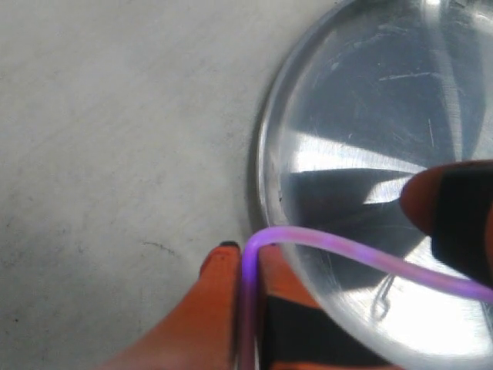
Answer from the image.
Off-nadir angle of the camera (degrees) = 11
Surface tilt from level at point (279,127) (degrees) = 28
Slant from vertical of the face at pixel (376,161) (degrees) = 90
